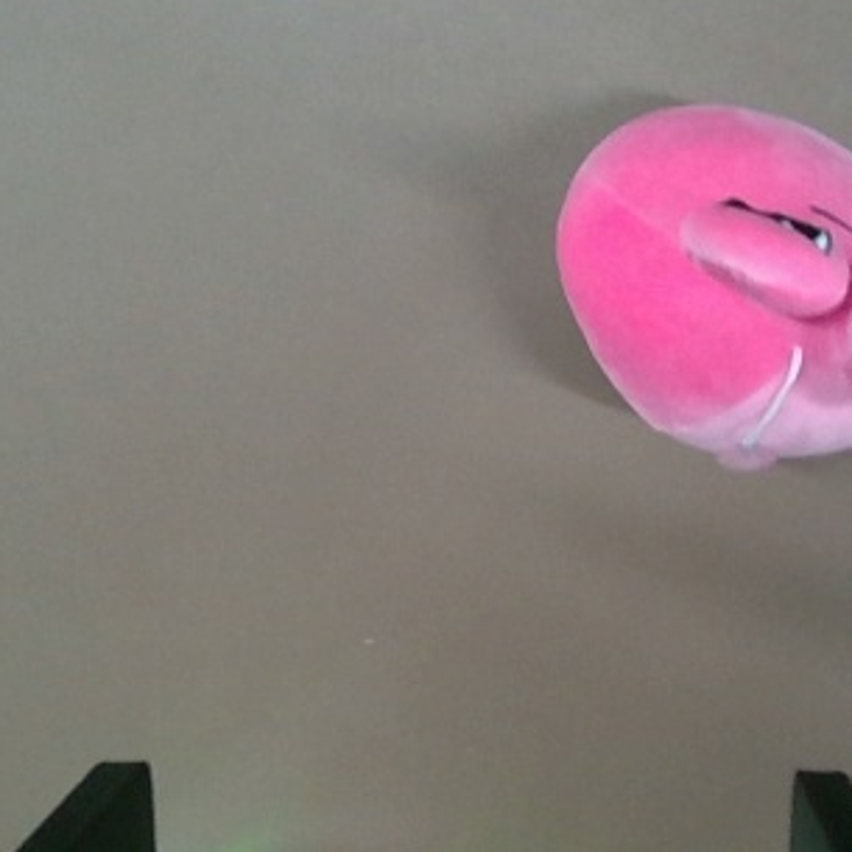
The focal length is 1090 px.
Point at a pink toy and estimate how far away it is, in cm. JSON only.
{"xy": [752, 283], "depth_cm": 37.6}
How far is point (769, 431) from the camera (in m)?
0.457
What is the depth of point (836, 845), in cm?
12.8
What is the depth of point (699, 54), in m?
0.527
